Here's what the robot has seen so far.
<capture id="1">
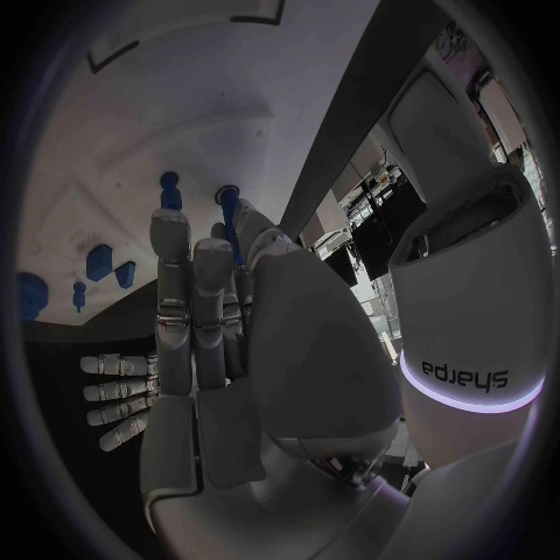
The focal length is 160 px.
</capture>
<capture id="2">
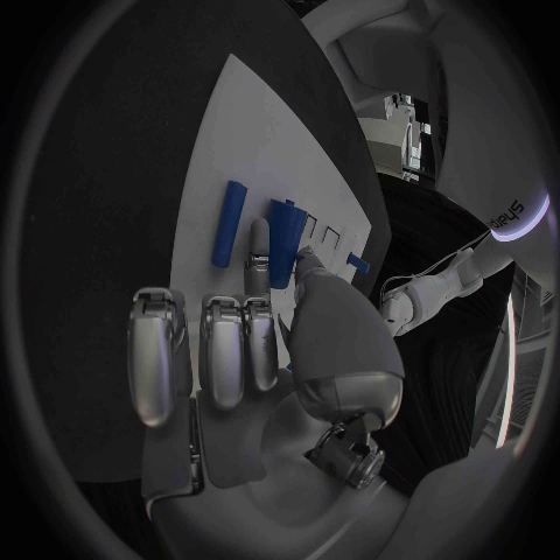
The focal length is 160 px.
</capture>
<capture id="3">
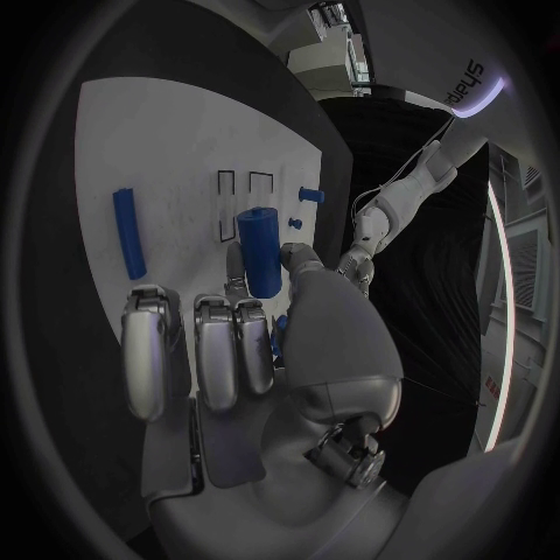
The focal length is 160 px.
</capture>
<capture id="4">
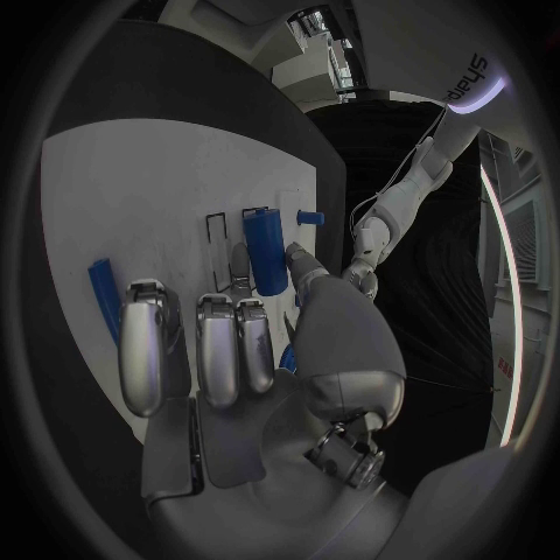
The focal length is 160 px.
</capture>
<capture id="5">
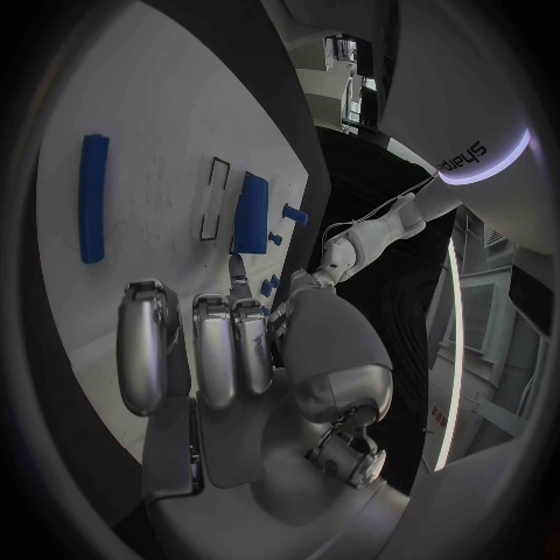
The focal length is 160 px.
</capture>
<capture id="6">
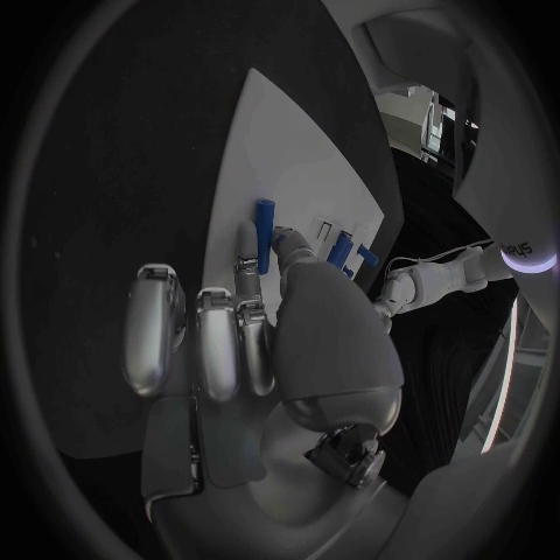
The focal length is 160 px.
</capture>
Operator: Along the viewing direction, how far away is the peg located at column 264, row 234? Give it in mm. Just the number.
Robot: 127
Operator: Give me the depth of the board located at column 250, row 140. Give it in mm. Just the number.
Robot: 95
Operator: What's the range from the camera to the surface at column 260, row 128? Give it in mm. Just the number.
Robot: 94
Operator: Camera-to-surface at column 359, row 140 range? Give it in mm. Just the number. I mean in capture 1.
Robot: 140
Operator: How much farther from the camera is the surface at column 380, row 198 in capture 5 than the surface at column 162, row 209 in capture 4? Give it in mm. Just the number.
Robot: 987
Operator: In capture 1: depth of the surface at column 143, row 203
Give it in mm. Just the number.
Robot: 80
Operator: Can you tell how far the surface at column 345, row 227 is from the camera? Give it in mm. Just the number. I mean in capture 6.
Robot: 233
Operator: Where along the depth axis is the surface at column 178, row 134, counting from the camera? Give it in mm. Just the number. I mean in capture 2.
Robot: 72
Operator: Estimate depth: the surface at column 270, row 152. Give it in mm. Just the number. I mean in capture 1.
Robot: 110
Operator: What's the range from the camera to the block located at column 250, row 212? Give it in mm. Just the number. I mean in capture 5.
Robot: 137
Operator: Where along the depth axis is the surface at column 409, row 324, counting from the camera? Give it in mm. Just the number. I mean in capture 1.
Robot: 151
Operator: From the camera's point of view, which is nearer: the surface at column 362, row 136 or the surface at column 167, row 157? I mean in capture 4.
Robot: surface at column 167, row 157
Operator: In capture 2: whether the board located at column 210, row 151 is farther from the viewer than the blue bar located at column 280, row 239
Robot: No
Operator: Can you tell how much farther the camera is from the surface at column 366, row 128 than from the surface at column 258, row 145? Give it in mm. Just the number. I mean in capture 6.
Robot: 53
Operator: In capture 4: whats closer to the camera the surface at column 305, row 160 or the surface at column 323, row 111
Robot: surface at column 305, row 160
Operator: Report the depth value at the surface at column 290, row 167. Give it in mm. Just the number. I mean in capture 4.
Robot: 218
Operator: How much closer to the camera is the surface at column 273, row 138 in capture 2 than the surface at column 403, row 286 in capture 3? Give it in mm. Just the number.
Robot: 660
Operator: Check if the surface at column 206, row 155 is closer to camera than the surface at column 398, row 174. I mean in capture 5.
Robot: Yes
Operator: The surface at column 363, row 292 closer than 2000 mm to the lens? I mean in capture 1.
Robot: No
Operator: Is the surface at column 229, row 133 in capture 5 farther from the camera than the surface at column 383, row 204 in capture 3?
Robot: No
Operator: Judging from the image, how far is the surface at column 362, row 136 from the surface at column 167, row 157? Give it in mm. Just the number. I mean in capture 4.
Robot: 1441
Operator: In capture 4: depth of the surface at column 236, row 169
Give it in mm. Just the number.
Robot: 139
